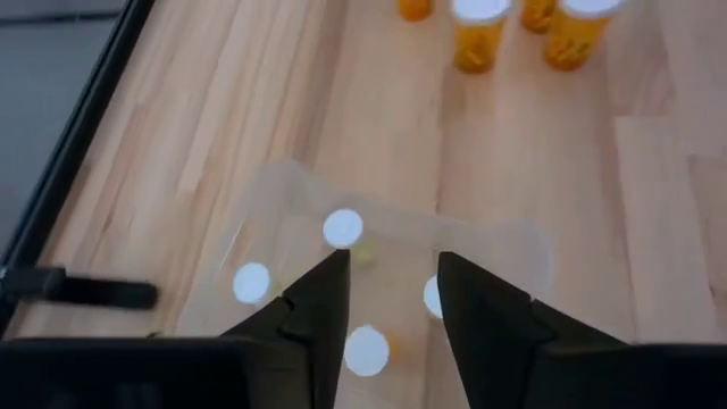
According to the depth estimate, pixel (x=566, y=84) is 12.9 inches from the camera.
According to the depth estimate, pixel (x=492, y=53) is 13.0 inches from the camera.
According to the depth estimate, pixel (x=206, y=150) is 14.8 inches from the camera.
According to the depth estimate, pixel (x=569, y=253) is 10.9 inches from the camera.
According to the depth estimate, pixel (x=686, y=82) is 12.1 inches from the camera.
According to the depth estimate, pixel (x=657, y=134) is 11.6 inches from the camera.
